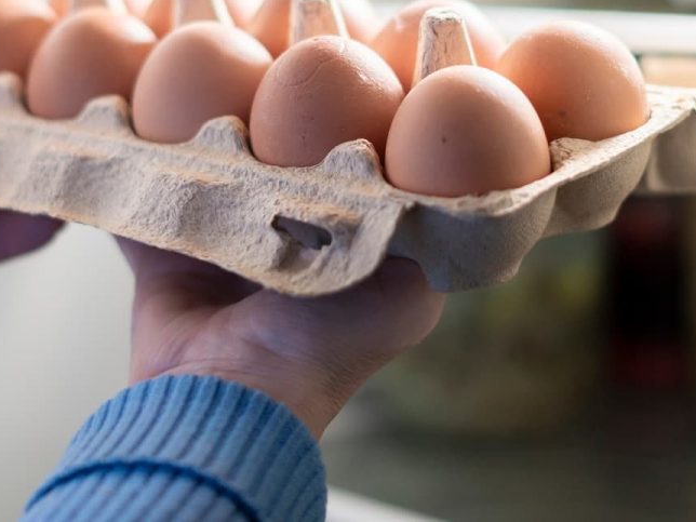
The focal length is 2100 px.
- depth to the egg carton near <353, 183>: 0.608 m.
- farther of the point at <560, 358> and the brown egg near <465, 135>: The point at <560, 358>.
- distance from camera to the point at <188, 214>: 0.635 m.
